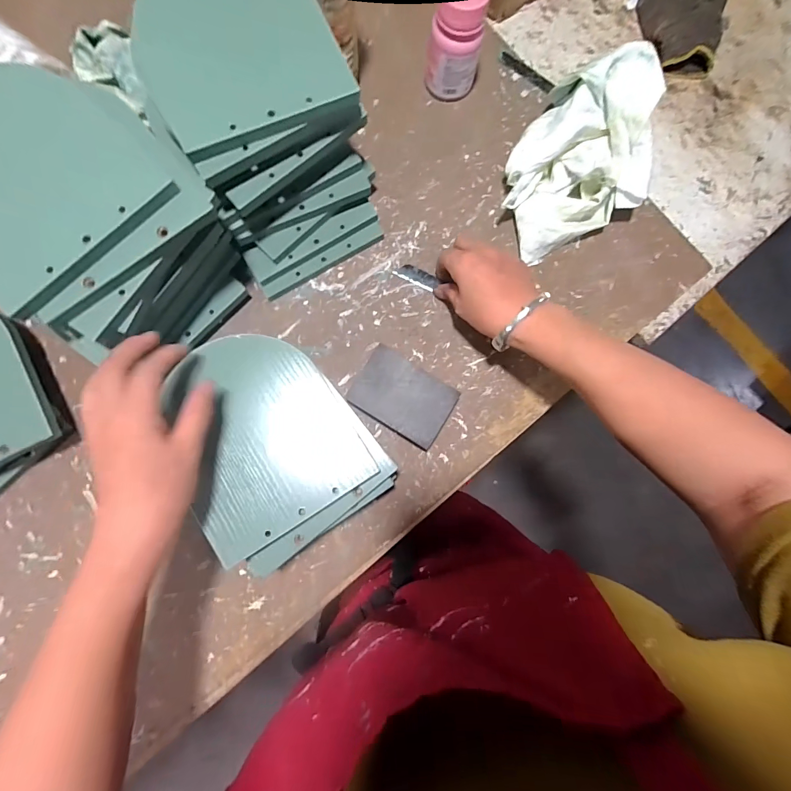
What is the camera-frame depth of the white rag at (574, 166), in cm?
40.8
